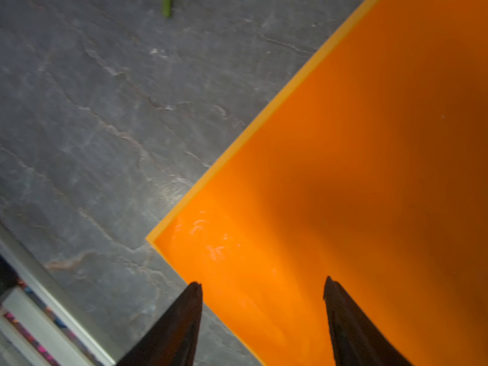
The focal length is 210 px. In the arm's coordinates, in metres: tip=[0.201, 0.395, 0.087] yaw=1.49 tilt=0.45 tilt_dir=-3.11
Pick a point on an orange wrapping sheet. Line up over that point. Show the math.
Orange wrapping sheet: at (379, 159)
Where the gripper would land: (265, 240)
Error right in the picture ≈ 0.089 m
Error up in the picture ≈ 0.061 m
Picture right, in the arm's axes = (cos(yaw), sin(yaw)) = (cos(1.49), sin(1.49)) = (0.081, 0.997)
Picture up, in the arm's axes = (-sin(yaw), cos(yaw)) = (-0.997, 0.081)
Move = error right · picture right + error up · picture up = 0.089 · (0.081, 0.997) + 0.061 · (-0.997, 0.081) = (-0.054, 0.094) m
Target = tip + move = (0.201, 0.395) + (-0.054, 0.094) = (0.147, 0.489) m
Length of the move = √((-0.054)² + 0.094²) = 0.108 m
Lined up to begin with (within 0.02 m)? 0.108 ≥ 0.02, so no
